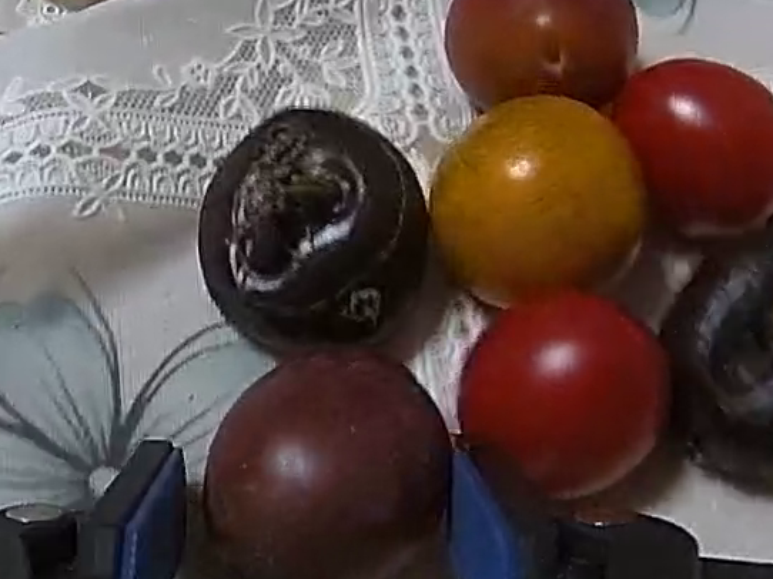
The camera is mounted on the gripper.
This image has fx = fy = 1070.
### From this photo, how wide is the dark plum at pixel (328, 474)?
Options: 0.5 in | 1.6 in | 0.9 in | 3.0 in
1.6 in

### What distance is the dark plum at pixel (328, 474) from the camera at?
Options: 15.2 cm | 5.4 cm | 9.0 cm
15.2 cm

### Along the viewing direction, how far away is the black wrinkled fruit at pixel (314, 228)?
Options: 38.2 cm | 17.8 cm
17.8 cm

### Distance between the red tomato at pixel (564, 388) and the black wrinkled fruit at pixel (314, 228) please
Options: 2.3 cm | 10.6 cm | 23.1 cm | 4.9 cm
4.9 cm

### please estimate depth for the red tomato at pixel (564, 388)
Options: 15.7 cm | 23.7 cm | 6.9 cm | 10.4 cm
15.7 cm

